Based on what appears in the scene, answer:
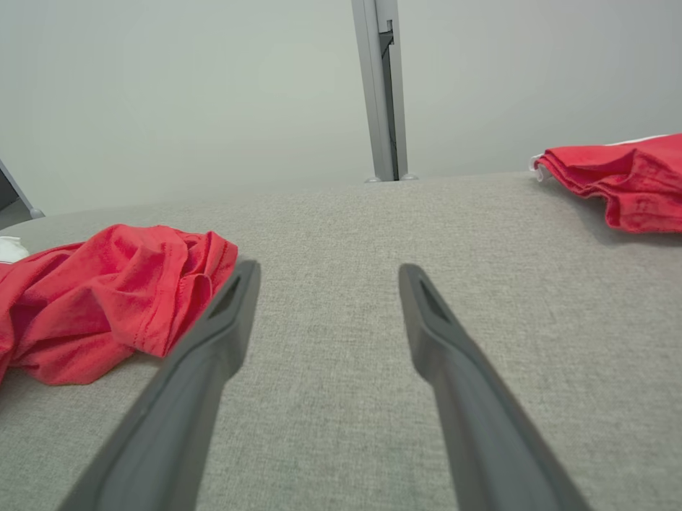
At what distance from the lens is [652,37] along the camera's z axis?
18.81 inches

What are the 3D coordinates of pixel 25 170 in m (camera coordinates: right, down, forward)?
(-0.818, -0.220, 0.870)

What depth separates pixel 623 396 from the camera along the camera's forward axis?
0.503 ft

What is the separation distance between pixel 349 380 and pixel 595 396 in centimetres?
11.2

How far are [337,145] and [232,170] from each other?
23.7cm

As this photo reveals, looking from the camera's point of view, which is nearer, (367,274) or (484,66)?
(367,274)

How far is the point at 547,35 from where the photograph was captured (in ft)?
1.650

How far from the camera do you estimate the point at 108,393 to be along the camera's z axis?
20.0cm

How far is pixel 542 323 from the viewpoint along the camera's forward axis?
19.0cm

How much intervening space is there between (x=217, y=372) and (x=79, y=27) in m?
0.855

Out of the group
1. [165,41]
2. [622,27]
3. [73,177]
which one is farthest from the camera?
[73,177]

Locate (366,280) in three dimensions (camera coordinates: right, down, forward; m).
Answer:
(0.017, 0.017, 0.241)

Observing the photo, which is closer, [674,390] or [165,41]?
[674,390]

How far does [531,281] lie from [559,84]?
478 millimetres

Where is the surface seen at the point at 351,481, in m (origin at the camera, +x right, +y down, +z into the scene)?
(0.004, 0.093, 0.145)

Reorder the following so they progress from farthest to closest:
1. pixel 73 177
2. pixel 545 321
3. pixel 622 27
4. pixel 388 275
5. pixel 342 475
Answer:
pixel 73 177, pixel 622 27, pixel 388 275, pixel 545 321, pixel 342 475

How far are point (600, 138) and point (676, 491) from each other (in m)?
0.603

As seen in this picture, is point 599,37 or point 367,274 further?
point 599,37

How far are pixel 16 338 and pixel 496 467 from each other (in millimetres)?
268

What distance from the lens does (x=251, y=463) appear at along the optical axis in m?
0.157

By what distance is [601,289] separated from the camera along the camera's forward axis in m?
0.203

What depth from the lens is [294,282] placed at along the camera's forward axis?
0.830ft

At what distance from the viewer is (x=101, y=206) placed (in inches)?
34.86
